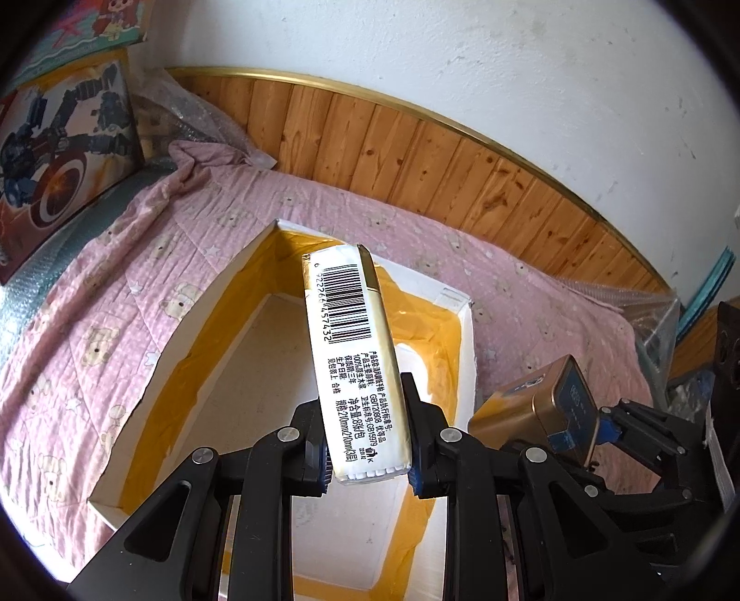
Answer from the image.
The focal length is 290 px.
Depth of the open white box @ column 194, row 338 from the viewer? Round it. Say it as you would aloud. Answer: Twenty centimetres
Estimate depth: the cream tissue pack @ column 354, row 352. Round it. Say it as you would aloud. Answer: Eight centimetres
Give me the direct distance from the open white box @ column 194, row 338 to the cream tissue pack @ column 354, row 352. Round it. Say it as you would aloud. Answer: Eighteen centimetres
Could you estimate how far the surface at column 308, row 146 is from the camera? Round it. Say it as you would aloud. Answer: Fifty-five centimetres
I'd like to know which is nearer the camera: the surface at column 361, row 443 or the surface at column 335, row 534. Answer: The surface at column 361, row 443
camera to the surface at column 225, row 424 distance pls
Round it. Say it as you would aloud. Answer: Twenty-four centimetres
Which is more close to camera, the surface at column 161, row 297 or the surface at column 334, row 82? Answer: The surface at column 161, row 297
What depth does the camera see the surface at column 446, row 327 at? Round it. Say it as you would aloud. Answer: Thirty-two centimetres
